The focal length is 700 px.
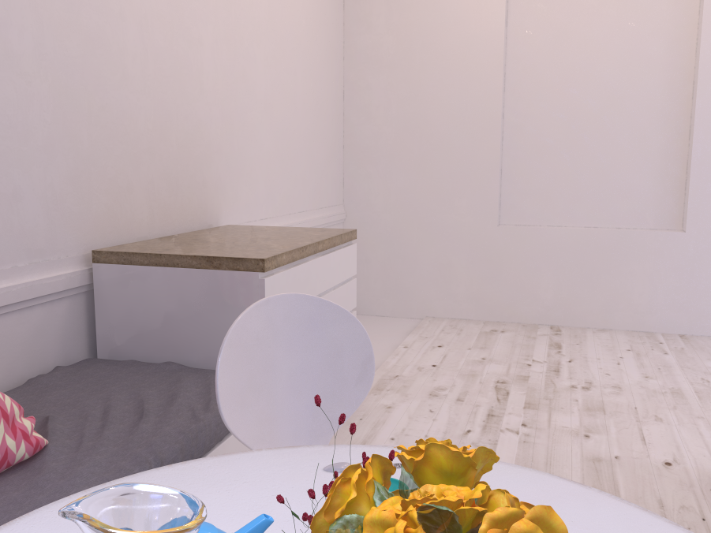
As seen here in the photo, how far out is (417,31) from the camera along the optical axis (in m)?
4.95

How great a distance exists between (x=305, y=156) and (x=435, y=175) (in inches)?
41.8

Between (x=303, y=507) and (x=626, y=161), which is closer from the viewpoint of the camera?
(x=303, y=507)

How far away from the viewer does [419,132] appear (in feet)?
16.6

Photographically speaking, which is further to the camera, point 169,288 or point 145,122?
point 145,122

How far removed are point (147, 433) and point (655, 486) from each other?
1820mm

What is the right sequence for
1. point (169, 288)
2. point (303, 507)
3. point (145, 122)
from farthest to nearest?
1. point (145, 122)
2. point (169, 288)
3. point (303, 507)

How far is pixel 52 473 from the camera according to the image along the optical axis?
4.93 feet

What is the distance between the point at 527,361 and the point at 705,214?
1652 mm

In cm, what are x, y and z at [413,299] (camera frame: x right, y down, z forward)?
(44, 25, 524)

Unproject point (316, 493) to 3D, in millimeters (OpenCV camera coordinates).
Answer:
(-62, 365, 1119)

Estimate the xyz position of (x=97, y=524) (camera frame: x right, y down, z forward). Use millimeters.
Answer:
(-189, 189, 512)

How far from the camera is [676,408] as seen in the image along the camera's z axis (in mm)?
3320

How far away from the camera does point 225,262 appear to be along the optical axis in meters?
2.30

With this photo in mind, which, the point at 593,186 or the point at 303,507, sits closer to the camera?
the point at 303,507

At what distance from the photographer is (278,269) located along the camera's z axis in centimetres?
242

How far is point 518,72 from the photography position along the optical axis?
493 cm

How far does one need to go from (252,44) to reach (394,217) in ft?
6.27

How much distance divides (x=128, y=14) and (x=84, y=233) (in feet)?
2.82

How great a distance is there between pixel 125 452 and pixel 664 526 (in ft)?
3.80

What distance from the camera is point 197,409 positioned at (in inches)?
74.9

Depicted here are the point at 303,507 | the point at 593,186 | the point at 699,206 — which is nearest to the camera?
the point at 303,507

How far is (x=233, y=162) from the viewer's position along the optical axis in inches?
139
